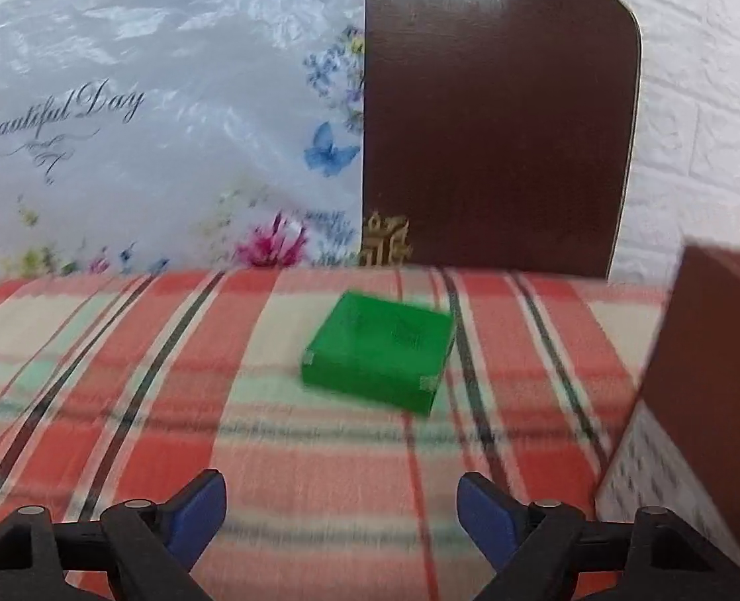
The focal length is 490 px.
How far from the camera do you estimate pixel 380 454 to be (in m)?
0.18

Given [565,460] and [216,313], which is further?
[216,313]

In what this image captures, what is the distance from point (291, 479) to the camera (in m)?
0.16

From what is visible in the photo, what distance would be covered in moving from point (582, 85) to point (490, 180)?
102 mm

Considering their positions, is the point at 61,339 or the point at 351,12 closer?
the point at 61,339

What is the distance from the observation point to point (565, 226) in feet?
1.14

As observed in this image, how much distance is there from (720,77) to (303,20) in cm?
35.0

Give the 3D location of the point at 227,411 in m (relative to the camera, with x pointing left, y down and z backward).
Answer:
(0.059, 0.045, -0.193)

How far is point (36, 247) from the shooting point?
0.33m

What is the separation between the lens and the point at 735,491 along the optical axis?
0.09 metres

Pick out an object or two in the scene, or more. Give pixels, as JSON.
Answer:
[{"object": "white brick-pattern wall", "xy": [738, 61]}]

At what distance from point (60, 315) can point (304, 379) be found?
0.17m

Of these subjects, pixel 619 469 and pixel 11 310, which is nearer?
pixel 619 469

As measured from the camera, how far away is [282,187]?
326 mm

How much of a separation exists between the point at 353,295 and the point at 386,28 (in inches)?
7.19

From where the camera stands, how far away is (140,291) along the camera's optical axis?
28.5 centimetres

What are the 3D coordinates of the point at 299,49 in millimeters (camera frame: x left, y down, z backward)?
(44, -165, -289)

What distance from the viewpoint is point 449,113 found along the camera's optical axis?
0.31 meters
